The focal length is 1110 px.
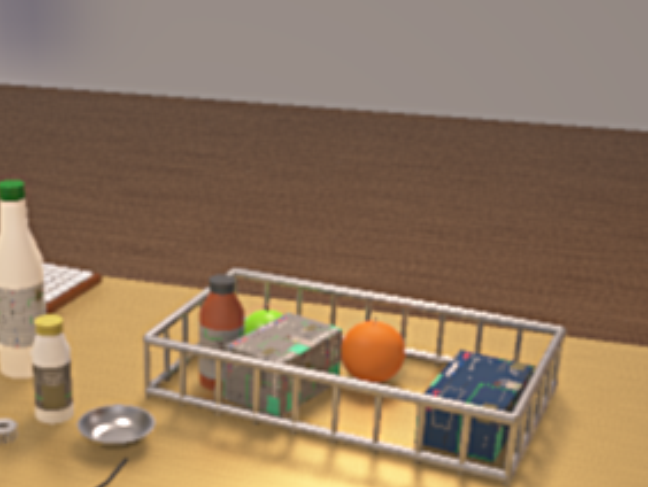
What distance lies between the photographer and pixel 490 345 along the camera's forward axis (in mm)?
1432

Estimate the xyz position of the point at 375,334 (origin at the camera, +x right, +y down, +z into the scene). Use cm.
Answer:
(5.9, 10.5, 128.9)

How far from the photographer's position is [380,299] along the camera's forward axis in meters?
1.366

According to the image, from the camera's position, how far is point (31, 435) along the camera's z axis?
115.7cm

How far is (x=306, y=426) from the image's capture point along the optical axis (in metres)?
1.184

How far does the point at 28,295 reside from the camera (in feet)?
4.108

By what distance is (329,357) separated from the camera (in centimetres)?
128.2

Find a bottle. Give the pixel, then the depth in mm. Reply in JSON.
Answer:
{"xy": [51, 370], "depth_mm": 1163}

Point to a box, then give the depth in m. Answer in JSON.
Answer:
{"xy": [286, 350], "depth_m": 1.230}

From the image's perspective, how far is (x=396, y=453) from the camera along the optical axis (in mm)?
1150

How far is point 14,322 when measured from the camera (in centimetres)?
125.7
